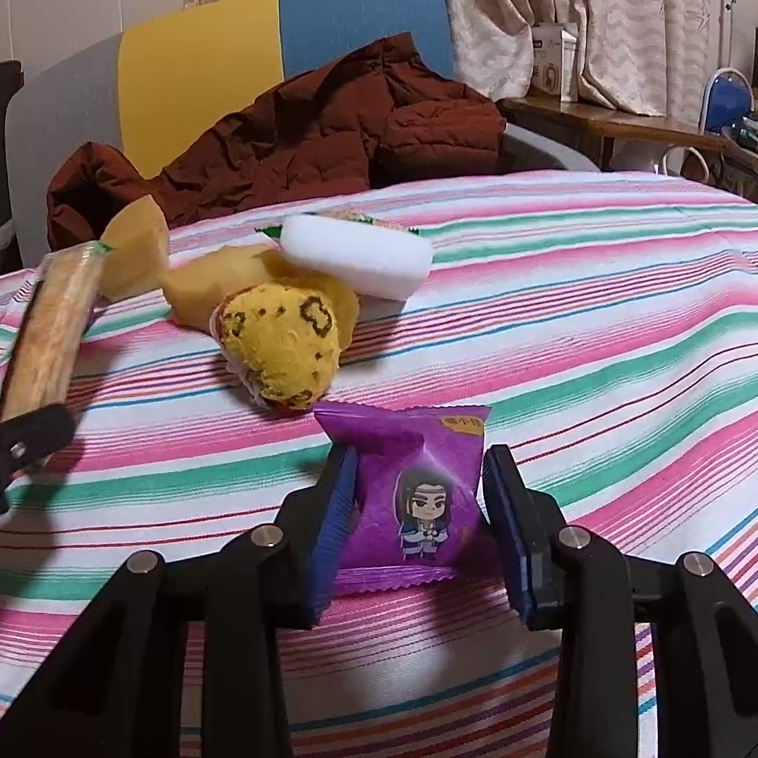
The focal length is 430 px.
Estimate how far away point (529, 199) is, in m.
0.370
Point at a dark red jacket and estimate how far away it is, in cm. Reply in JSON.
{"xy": [297, 136], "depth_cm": 75.7}
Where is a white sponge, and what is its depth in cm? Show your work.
Location: (355, 261)
Opposite edges: (278, 242), (430, 271)
Size in the image = √((430 - 278)² + (271 - 242)²) = 155 px
True size ≈ 5.9 cm
Depth = focal length · true size / size in the image = 430 · 5.9 / 155 = 16.4 cm
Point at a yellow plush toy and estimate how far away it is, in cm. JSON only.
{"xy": [282, 336], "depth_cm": 15.7}
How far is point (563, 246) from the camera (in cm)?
29.5
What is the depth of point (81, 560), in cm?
10.8
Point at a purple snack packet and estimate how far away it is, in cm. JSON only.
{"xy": [413, 482], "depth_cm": 10.1}
